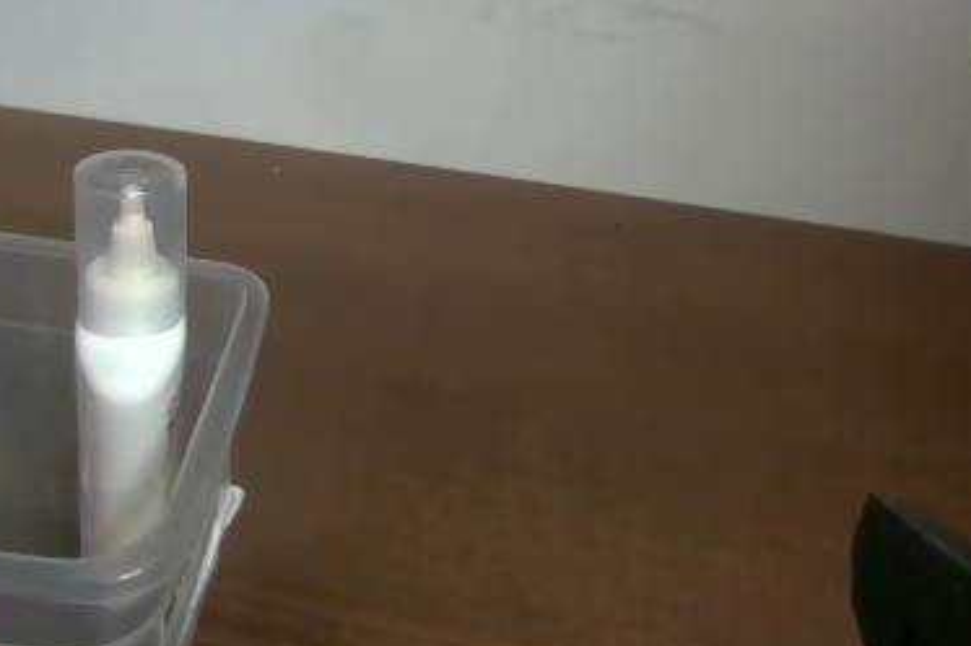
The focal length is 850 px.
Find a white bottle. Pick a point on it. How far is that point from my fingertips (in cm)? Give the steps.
Where the fingertips would meet: at (377, 560), depth ≈ 9.5 cm
White bottle: at (131, 323), depth ≈ 23.5 cm
Ahead = object depth − fingertip depth = 23.5 − 9.5 = 14.0 cm
Right of the fingertips ≈ -6.9 cm
Down from the fingertips ≈ -1.5 cm
Straight-line distance = √(ahead² + right² + down²) = √(14.0² + (-6.9)² + (-1.5)²) = 15.7 cm
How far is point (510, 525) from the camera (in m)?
0.33
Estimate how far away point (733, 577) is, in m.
0.32
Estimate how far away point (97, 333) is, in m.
0.24
